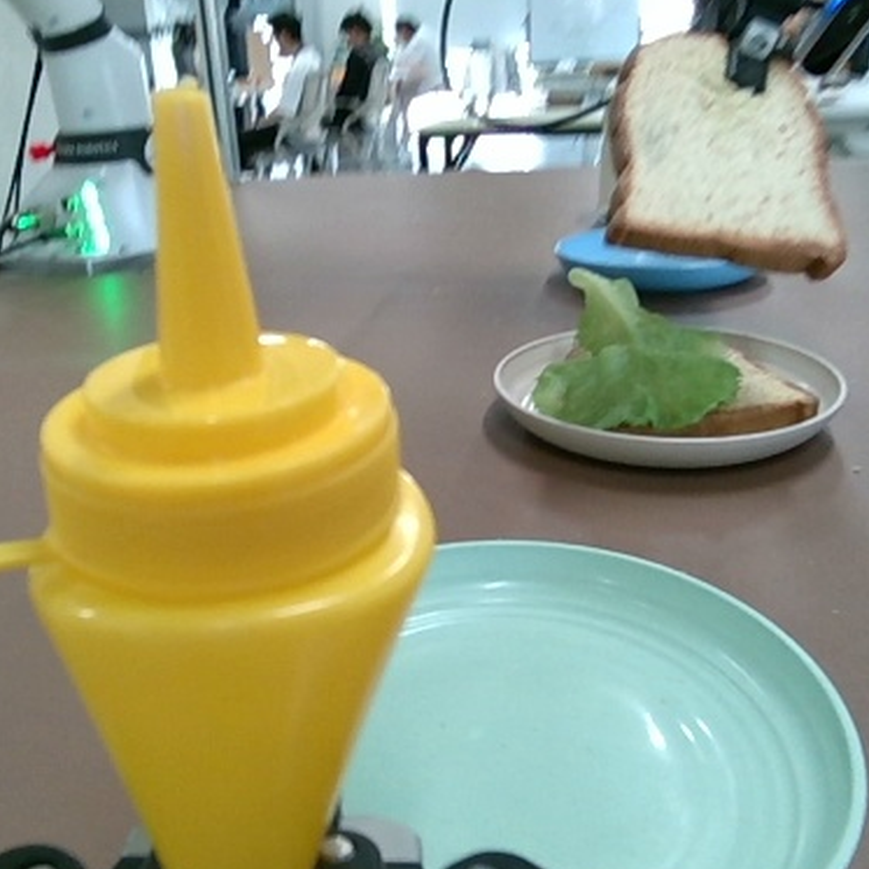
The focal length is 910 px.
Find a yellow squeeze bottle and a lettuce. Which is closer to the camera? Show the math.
Yellow squeeze bottle: at (241, 534), depth: about 8.7 cm
Lettuce: at (651, 371), depth: about 49.7 cm
Compare the depths: 8.7 < 49.7
Closer to the camera: yellow squeeze bottle
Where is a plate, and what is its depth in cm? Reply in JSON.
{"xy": [588, 714], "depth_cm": 30.1}
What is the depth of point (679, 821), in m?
0.26
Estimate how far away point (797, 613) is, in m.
0.36
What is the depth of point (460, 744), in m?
0.29
